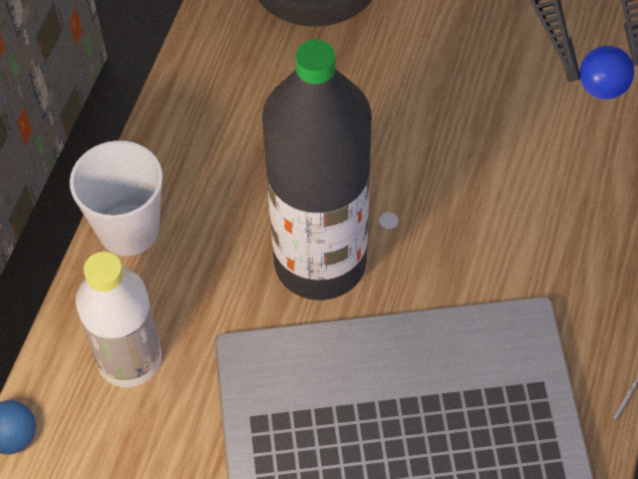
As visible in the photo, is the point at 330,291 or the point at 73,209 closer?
the point at 330,291

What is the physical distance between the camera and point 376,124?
4.580 feet

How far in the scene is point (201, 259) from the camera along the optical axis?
1319 millimetres

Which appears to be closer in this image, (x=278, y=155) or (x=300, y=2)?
(x=278, y=155)

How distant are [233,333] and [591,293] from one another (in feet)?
1.10

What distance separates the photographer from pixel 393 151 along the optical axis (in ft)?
4.53

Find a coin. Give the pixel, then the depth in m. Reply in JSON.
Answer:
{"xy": [389, 221], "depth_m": 1.336}

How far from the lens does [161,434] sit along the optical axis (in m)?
1.23

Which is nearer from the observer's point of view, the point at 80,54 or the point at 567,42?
the point at 567,42

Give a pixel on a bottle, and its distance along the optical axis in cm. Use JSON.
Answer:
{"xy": [118, 321], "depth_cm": 115.1}

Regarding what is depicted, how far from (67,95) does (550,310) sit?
1126 millimetres

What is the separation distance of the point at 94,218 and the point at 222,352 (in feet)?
0.55

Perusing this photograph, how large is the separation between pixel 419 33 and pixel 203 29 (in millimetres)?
225

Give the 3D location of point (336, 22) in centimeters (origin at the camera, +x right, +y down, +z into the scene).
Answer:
(1.8, -22.7, 145.5)

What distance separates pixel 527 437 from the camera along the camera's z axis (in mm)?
1210

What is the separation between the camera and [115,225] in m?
1.25

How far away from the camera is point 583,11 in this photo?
146.6 centimetres

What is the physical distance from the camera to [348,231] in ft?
3.95

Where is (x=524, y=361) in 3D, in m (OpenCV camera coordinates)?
(0.185, 0.109, 1.248)
